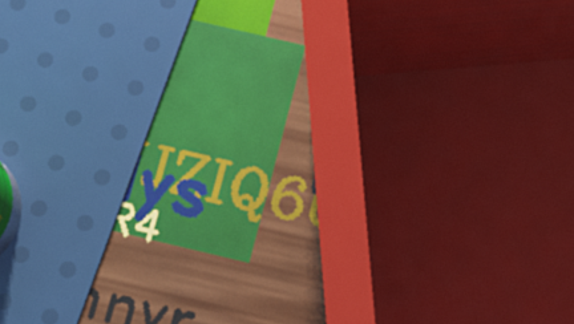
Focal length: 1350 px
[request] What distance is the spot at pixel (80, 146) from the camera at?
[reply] 573 millimetres
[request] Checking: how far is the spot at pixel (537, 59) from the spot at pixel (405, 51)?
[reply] 62 millimetres
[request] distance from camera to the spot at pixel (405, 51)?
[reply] 545 millimetres
